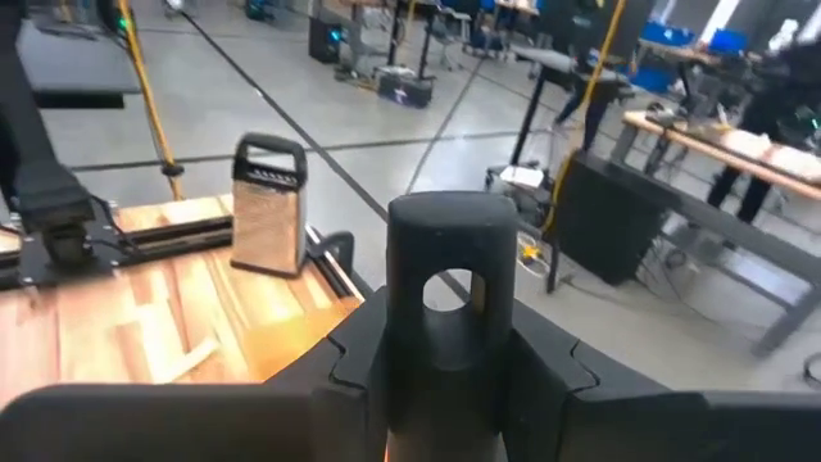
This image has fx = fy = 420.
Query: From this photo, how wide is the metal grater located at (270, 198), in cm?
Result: The metal grater located at (270, 198) is approximately 11.9 centimetres in width.
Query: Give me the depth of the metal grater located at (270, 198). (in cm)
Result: The range from the camera to the metal grater located at (270, 198) is 68.0 centimetres.
